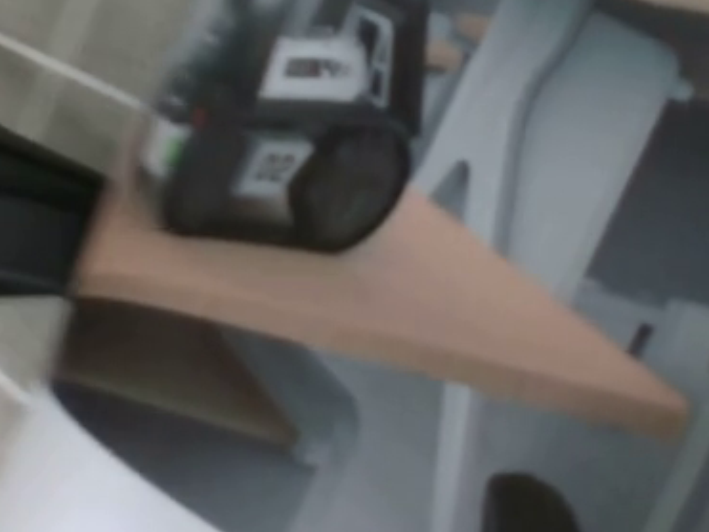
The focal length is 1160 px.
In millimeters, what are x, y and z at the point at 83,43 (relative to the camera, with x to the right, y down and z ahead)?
(-74, -61, 312)

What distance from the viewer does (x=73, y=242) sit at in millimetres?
234

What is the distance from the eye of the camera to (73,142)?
0.997ft

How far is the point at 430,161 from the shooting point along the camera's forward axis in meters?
0.213

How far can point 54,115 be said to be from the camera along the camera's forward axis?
311 millimetres

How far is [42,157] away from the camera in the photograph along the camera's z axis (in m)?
0.234

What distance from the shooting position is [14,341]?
299 mm

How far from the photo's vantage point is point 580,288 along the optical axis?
0.630 ft

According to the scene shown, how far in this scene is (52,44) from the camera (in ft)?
1.048

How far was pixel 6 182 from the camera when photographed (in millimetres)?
229
